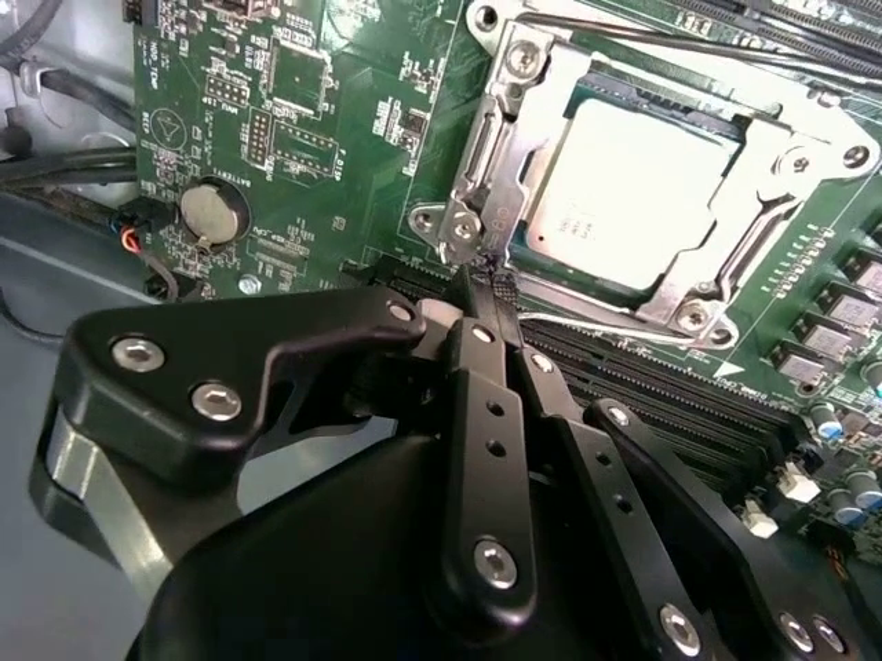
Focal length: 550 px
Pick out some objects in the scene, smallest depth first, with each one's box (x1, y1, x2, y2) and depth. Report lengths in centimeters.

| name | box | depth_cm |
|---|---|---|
| metal CPU socket bracket | [409, 0, 879, 348] | 13.5 |
| green motherboard | [135, 0, 882, 468] | 15.4 |
| black cable | [0, 288, 63, 347] | 16.6 |
| black cable | [138, 251, 179, 303] | 17.4 |
| black cable | [41, 69, 136, 132] | 18.2 |
| black cable | [0, 165, 136, 190] | 19.0 |
| black cable | [0, 147, 136, 183] | 19.2 |

